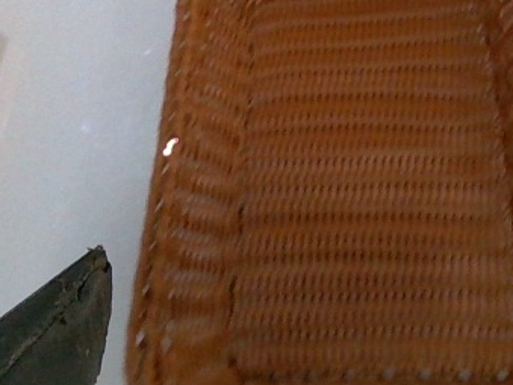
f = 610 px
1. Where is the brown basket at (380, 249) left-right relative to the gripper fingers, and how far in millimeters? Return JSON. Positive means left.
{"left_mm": -33}
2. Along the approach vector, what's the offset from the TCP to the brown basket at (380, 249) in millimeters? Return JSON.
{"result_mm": 207}
